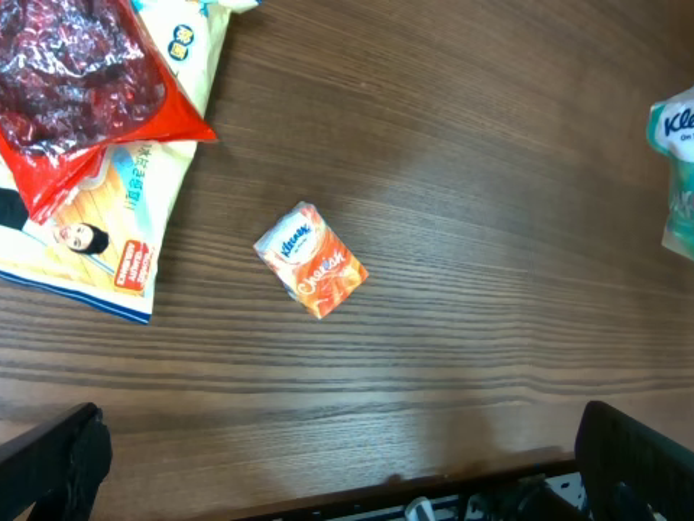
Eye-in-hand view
offset from gripper axis to the red pouch:
left 13.9 cm; up 5.9 cm
the orange Kleenex pack sideways correction:
left 2.8 cm
end effector to the orange Kleenex pack axial:
22.9 cm
